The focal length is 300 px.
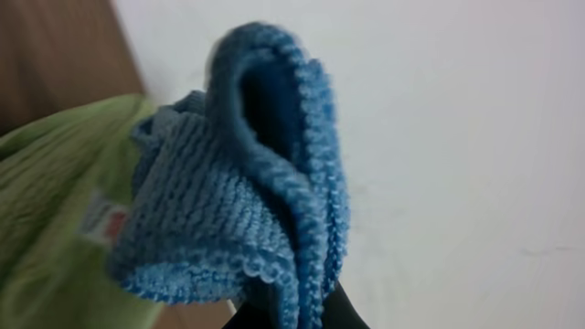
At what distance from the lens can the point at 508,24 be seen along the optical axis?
0.23 metres

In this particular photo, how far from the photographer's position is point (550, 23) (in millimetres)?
229

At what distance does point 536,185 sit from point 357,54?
206mm

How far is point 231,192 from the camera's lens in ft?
0.23

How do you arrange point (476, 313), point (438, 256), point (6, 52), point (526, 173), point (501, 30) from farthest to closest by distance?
point (476, 313), point (438, 256), point (526, 173), point (501, 30), point (6, 52)

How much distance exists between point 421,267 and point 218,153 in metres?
0.30

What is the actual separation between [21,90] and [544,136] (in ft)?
1.23

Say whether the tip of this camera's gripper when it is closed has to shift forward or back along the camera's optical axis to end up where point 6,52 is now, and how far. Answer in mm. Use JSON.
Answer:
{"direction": "forward", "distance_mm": 54}

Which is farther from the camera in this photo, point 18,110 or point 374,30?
point 374,30

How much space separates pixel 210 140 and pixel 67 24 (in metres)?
0.18

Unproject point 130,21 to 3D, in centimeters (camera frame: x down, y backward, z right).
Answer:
(-11.4, -23.4, -13.1)

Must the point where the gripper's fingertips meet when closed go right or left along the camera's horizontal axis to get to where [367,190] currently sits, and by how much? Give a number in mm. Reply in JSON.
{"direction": "right", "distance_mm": 71}

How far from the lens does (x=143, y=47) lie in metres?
0.24

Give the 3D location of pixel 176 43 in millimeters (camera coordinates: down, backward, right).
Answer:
(-103, -249, -100)

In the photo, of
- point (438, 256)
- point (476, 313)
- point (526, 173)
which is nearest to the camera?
point (526, 173)

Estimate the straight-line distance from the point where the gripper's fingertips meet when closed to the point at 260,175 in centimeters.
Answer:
4.0

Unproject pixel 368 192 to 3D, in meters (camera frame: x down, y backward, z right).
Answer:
(0.026, -0.284, 0.071)

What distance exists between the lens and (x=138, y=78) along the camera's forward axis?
23.6cm

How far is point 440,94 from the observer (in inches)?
9.86

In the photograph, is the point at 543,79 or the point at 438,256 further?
the point at 438,256

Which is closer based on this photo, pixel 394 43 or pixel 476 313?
pixel 394 43

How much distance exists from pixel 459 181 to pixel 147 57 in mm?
297

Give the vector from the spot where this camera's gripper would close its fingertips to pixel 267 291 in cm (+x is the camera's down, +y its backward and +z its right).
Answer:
(-0.6, 3.0, -0.5)

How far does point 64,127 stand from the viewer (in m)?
0.17

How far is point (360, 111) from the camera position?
0.848 ft

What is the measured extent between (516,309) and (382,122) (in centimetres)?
26.5

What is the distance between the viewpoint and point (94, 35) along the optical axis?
0.656 feet
